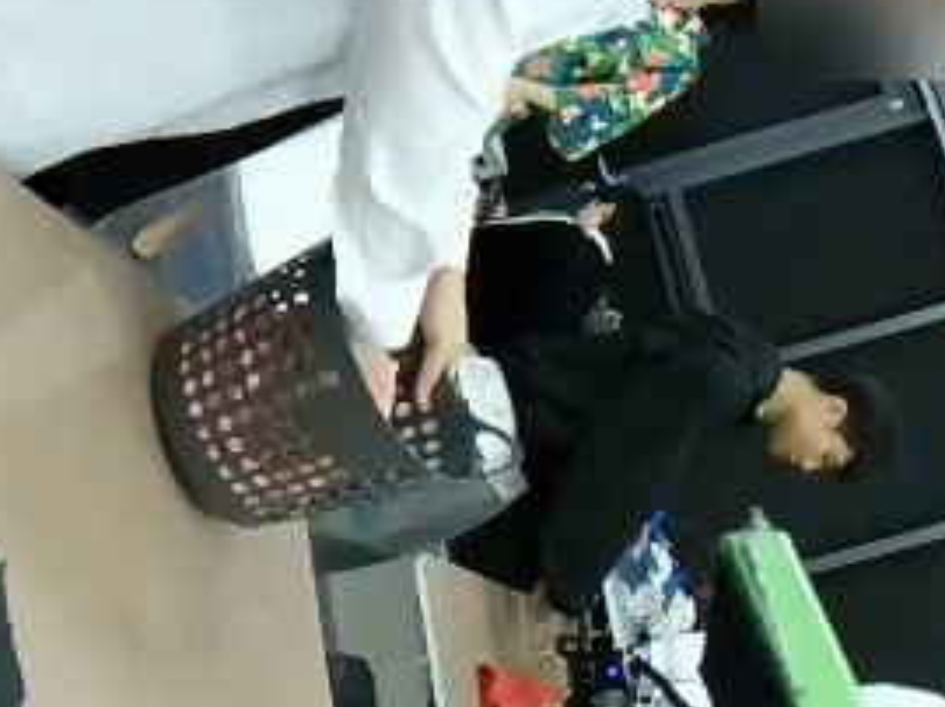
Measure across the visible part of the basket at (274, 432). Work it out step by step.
Real span ~ 19.5 cm
Edges: (237, 295), (356, 501)
Span in pixels = sqrt((356 - 237)**2 + (501 - 295)**2) = 238 px
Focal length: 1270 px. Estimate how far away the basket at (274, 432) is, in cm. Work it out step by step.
Distance = focal length * real span / span in pixels = 1270 * 19.5 / 238 = 104.1 cm
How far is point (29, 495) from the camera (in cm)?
82.9
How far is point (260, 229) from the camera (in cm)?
146.3
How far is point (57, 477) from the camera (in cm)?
86.7
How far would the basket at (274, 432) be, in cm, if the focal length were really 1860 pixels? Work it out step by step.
Distance = focal length * real span / span in pixels = 1860 * 19.5 / 238 = 152.4 cm
